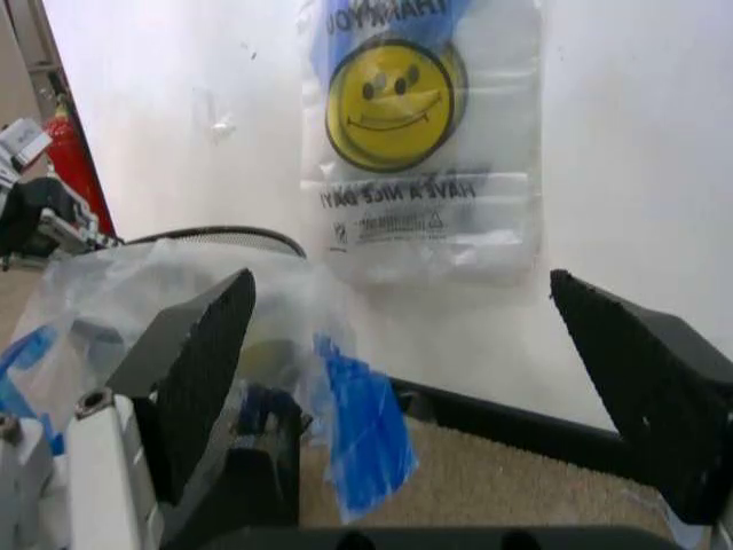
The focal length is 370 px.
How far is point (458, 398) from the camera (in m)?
0.572
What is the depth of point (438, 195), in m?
0.463
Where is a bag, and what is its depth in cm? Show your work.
Pixel: (420, 177)
Opposite edges: (302, 140), (538, 140)
Span in the image = 538 - 302 = 236 px
Physical span ≈ 29.7 cm
Depth = focal length · physical span / span in the image = 370 · 29.7 / 236 = 46.6 cm
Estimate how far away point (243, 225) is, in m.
0.668
